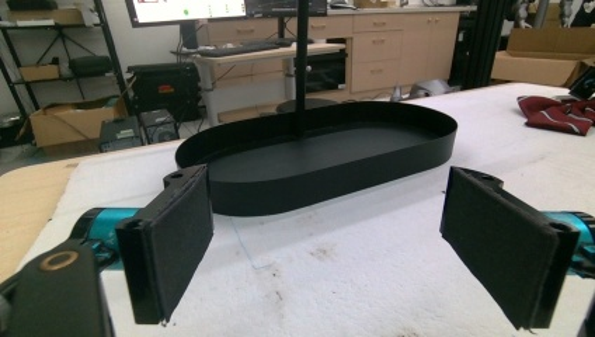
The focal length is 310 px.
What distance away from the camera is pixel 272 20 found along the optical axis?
242.9 centimetres

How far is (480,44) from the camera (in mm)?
1527

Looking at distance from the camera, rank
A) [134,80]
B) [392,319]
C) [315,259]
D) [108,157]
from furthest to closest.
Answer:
1. [134,80]
2. [108,157]
3. [315,259]
4. [392,319]

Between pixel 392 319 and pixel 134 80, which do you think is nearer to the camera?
pixel 392 319

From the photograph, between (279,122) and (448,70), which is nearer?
(279,122)

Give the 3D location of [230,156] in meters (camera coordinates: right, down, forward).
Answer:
(-0.076, -0.014, 0.345)

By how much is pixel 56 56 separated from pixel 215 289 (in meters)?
3.285

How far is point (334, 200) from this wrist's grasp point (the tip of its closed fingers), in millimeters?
147

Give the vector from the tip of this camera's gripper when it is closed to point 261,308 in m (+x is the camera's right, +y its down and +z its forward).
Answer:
(-0.029, 0.067, 0.049)

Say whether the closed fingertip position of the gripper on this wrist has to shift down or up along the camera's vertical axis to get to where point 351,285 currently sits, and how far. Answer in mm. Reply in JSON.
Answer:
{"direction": "down", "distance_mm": 60}

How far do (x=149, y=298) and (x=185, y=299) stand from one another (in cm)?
11.7

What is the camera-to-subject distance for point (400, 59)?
2668 millimetres

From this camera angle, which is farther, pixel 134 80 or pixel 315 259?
pixel 134 80

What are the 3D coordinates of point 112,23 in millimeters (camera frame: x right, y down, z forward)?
(-1578, -1242, 2579)

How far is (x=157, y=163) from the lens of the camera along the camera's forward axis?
34.0 centimetres

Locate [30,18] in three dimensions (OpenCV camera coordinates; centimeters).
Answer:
(-202.3, -113.2, 229.3)

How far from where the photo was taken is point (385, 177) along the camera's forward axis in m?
0.276

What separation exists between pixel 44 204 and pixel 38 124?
237.0 cm

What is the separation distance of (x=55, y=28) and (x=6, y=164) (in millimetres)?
1152

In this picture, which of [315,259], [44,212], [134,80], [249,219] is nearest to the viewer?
[315,259]

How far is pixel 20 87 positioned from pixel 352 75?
2.716 meters

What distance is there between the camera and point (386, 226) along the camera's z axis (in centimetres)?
22.2

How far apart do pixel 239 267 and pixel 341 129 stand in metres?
0.259

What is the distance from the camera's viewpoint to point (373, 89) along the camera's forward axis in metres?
2.672

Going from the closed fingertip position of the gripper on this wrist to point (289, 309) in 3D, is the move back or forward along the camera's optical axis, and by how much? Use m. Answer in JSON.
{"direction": "forward", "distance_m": 0.048}

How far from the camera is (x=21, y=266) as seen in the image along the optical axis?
201 mm

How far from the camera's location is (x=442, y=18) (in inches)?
105.87
